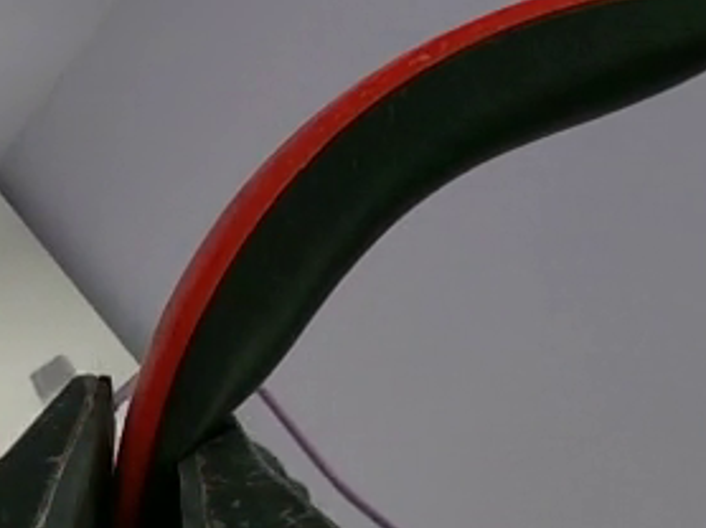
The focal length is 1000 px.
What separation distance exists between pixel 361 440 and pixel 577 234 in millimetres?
286

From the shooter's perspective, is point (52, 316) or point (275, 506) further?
point (52, 316)

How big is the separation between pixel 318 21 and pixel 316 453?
0.416 meters

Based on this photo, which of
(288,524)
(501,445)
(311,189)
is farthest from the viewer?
(501,445)

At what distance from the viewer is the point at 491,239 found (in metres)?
0.888

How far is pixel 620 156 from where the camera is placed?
0.836 m

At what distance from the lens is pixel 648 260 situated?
0.846 meters

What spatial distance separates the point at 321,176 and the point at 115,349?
0.935 meters

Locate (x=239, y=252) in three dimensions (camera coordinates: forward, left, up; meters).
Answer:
(0.116, 0.013, 0.001)

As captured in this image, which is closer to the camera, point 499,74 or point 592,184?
point 499,74

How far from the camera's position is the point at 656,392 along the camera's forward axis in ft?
2.848

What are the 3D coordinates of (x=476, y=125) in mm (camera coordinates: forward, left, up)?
(126, -15, 17)

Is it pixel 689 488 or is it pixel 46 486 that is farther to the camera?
pixel 689 488

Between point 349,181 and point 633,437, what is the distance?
81.4 cm

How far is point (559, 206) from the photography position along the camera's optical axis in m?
0.861

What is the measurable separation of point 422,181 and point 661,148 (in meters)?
0.740

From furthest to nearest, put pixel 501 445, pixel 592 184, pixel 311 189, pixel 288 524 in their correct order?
pixel 501 445
pixel 592 184
pixel 311 189
pixel 288 524

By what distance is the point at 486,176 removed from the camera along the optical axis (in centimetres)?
87.8

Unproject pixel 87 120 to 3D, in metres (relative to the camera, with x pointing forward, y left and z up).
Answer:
(1.008, 0.275, 0.150)

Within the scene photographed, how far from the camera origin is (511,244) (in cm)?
88.3

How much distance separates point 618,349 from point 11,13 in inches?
23.35

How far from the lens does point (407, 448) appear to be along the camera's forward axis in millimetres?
959

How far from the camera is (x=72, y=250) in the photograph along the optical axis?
3.448ft
